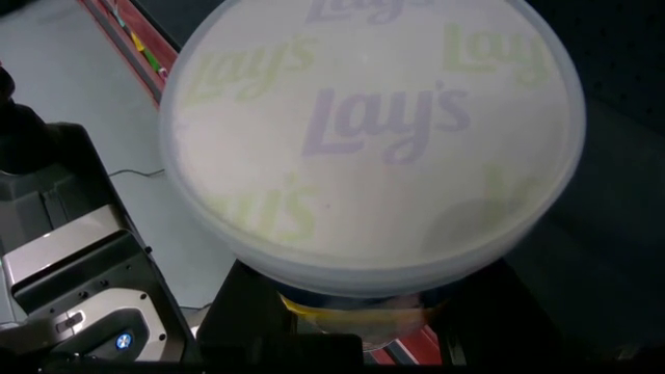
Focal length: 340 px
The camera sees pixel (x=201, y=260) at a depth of one hundred twenty-four centimetres.
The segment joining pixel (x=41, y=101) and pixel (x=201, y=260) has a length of one hundred twenty centimetres.
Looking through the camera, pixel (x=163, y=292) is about forty-five centimetres away.
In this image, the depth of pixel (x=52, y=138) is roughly fifty-three centimetres.
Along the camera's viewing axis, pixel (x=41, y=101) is one hundred sixty-two centimetres out.
